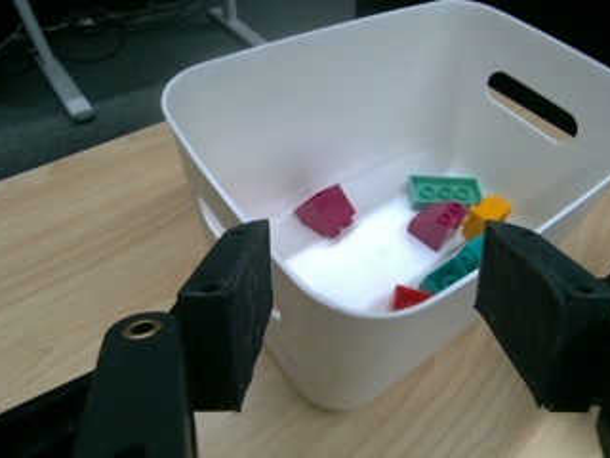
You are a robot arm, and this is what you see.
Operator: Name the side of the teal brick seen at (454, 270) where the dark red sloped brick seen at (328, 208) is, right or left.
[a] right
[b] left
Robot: b
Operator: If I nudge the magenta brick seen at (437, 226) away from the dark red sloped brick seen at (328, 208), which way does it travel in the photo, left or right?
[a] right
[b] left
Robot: a
